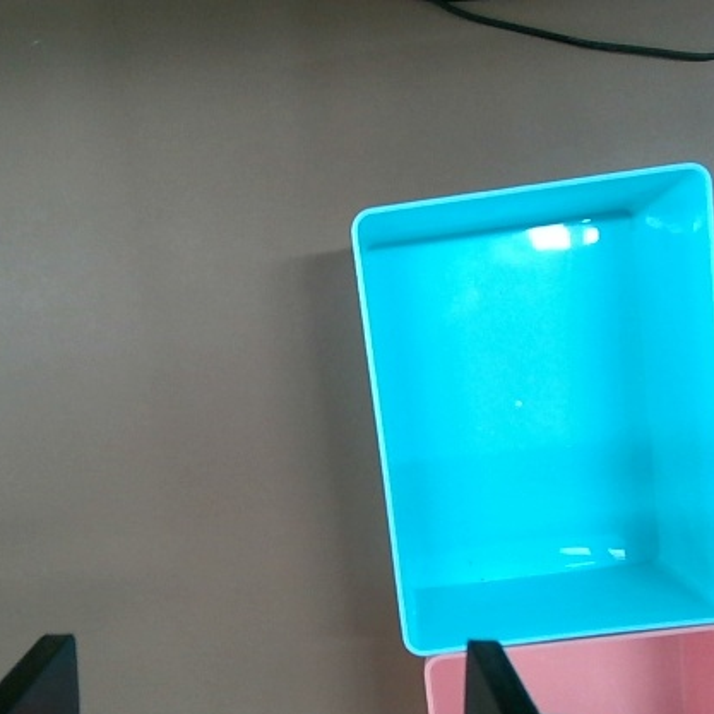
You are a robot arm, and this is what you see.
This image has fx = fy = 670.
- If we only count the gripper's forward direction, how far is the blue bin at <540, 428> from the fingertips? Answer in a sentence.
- Along the tool axis, the blue bin at <540, 428> sits beyond the tool tip by 0.399 m.
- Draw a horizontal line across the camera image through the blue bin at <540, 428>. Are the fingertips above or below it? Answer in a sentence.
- The fingertips appear below the blue bin at <540, 428> in the camera image.
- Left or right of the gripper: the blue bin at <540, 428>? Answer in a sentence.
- Measured against the claw, the blue bin at <540, 428> lies right.
